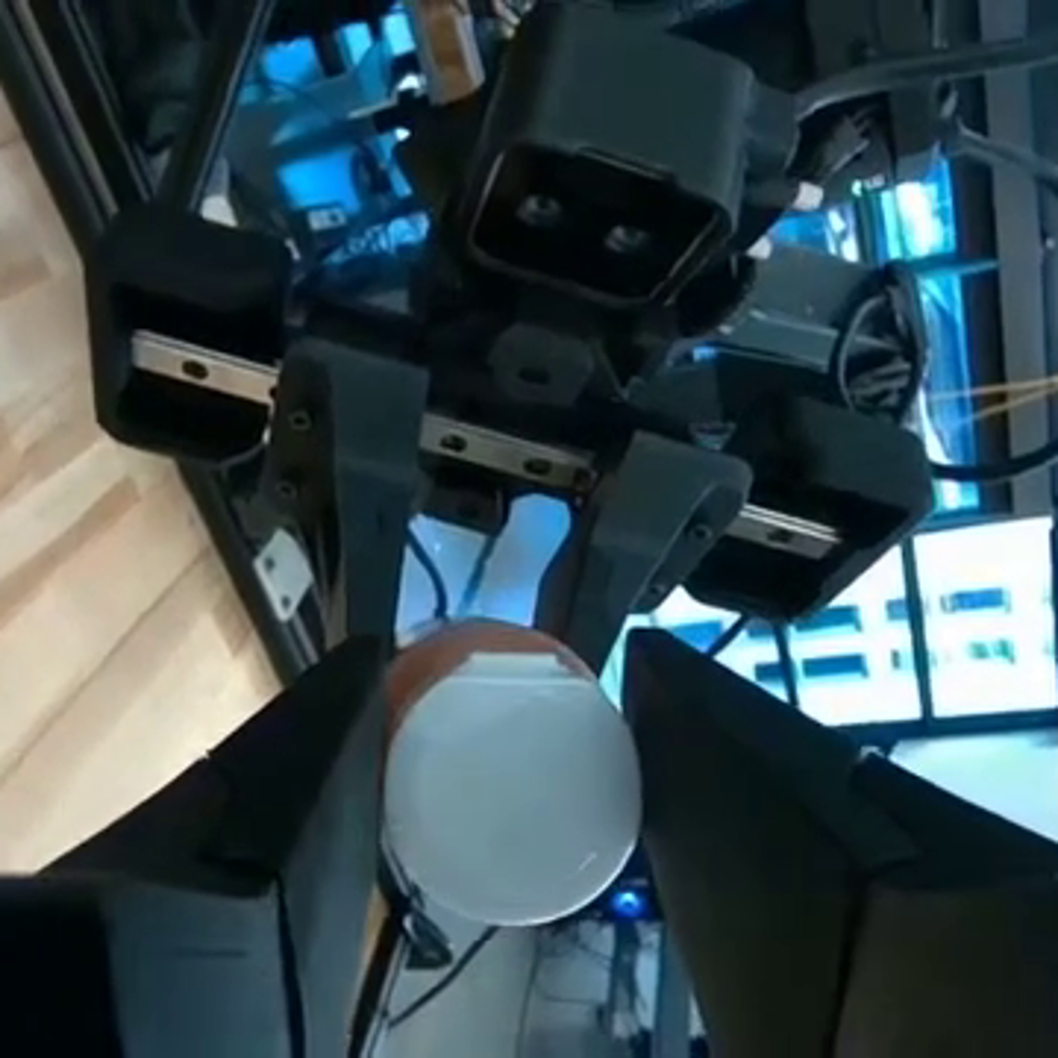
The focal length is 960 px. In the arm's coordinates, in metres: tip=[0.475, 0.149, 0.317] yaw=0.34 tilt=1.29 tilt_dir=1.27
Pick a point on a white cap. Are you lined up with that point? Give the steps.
White cap: at (509, 771)
Spot straight below the gripper: left of the image
Offset right in the image ≈ -0.011 m (measured in the arm's xy plane; from this camera angle, the point appears right of the landing spot)
Offset up in the image ≈ -0.013 m
Image right, in the arm's axes = (cos(yaw), sin(yaw)) = (cos(0.34), sin(0.34)) = (0.943, 0.333)
Image up, in the arm's axes = (-sin(yaw), cos(yaw)) = (-0.333, 0.943)
Move = offset right × image right + offset up × image up = -0.011 × (0.943, 0.333) + (-0.013) × (-0.333, 0.943) = (-0.006, -0.016) m
New position = tip + move = (0.475, 0.149) + (-0.006, -0.016) = (0.469, 0.133) m
Distance to move = √((-0.006)² + (-0.016)²) = 0.017 m
Lined up (within 0.02 m)? 0.017 < 0.02, so yes
